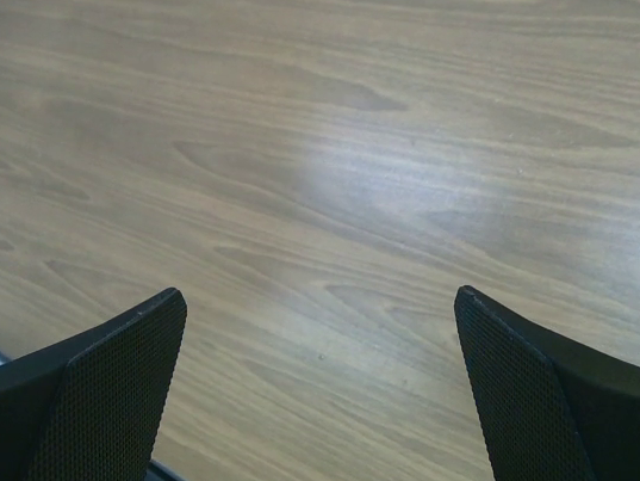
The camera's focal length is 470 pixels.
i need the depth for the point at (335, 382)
From the lens, the point at (335, 382) is about 31.7 centimeters away.
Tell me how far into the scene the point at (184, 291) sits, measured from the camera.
From where the picture was taken, the point at (184, 291) is about 37.6 centimeters away.
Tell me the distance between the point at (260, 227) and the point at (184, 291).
Going straight from the point at (260, 227) to the point at (184, 291) covers 8.6 centimeters.
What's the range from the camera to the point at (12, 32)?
The picture puts the point at (12, 32) at a depth of 48.8 centimeters.
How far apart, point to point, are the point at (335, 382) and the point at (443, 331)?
In the real scene, the point at (335, 382) and the point at (443, 331) are separated by 8.3 centimeters, point to point.
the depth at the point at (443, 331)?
From the lens, the point at (443, 331) is about 28.7 centimeters away.
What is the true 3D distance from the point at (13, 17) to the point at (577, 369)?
The real-world distance between the point at (13, 17) and the point at (577, 369) is approximately 60.2 centimeters.
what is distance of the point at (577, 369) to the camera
In this image, the depth of the point at (577, 369) is roughly 8.0 centimeters.
